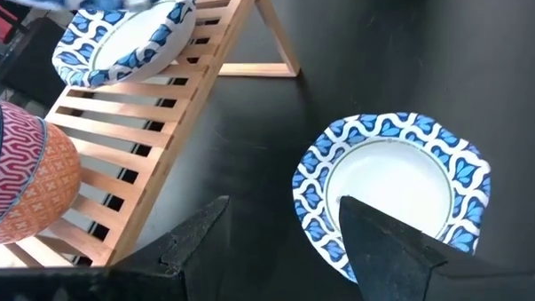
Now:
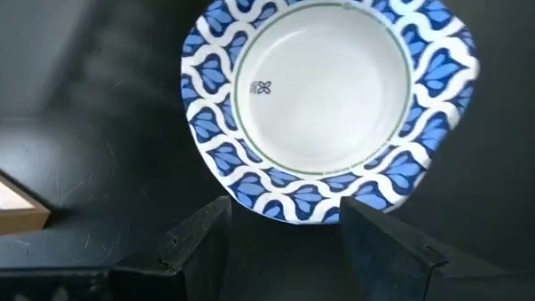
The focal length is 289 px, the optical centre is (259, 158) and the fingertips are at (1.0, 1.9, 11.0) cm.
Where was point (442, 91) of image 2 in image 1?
[470, 183]
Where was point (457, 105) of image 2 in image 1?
[483, 190]
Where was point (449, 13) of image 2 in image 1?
[456, 137]
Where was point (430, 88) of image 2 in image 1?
[462, 182]
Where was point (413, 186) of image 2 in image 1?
[473, 250]
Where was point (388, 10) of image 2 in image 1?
[417, 139]
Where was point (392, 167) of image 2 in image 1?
[454, 238]
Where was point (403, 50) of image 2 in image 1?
[436, 161]
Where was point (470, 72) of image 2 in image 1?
[484, 169]
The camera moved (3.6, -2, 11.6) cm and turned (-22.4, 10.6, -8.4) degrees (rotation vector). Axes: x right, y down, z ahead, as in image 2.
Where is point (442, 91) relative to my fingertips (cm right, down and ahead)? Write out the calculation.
Match in image 1: (470, 183)
Lens distortion: small
Without the rotation = (470, 183) rotated by (22.4, -10.6, 8.4) degrees = (403, 96)
Shift in x = 403 - 442 = -39 px
Pixels from centre = 403 - 259 = 144 px
Depth = (focal length * move right - pixels from centre * move ahead) / shift = (289 * 3.6 - 144 * 11.6) / (-39) = (1040.4 - 1670.4) / (-39) = -630 / (-39) = 16.2 cm
Right of the camera = (x - centre x) * depth / focal length = (442 - 259) * 16.2 / 289 = 10.3 cm
Down from the camera = (y - centre y) * depth / focal length = (91 - 158) * 16.2 / 289 = -3.8 cm
From the fingertips = (right, down, depth) - fingertips = (10.3, -3.8, 16.2) - (1.0, 1.9, 11.0) = (9.3, -5.7, 5.2) cm
Between the fingers? no
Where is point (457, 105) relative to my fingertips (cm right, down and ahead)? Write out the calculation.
Match in image 1: (483, 190)
Lens distortion: small
Without the rotation = (483, 190) rotated by (22.4, -10.6, 8.4) degrees = (411, 104)
Shift in x = 411 - 457 = -46 px
Pixels from centre = 411 - 259 = 152 px
Depth = (focal length * move right - pixels from centre * move ahead) / shift = (289 * 3.6 - 152 * 11.6) / (-46) = (1040.4 - 1763.2) / (-46) = -722.8 / (-46) = 15.7 cm
Right of the camera = (x - centre x) * depth / focal length = (457 - 259) * 15.7 / 289 = 10.8 cm
Down from the camera = (y - centre y) * depth / focal length = (105 - 158) * 15.7 / 289 = -2.9 cm
From the fingertips = (right, down, depth) - fingertips = (10.8, -2.9, 15.7) - (1.0, 1.9, 11.0) = (9.8, -4.8, 4.7) cm
Between the fingers? no
